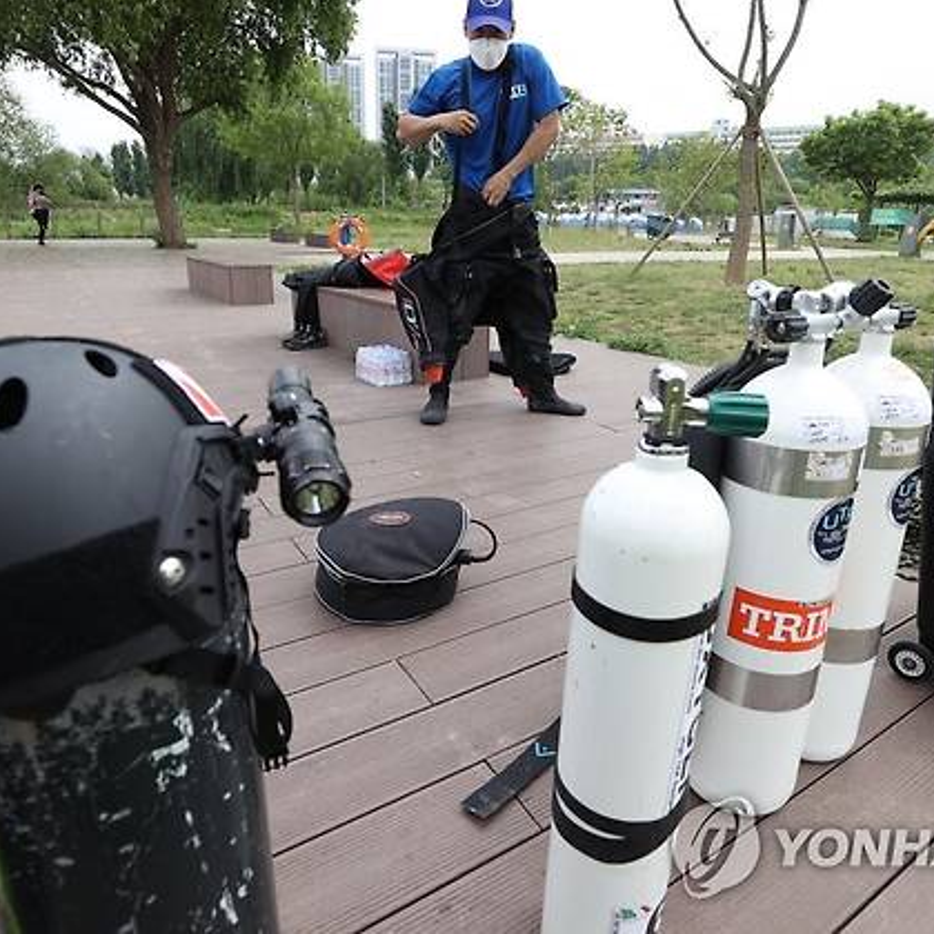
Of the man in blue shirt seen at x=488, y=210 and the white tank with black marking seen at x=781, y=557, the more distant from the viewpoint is the man in blue shirt.
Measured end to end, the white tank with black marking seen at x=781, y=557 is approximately 0.7 m.
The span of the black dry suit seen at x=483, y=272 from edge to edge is 0.5 m.
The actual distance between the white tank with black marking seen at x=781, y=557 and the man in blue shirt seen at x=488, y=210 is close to 2.2 m.
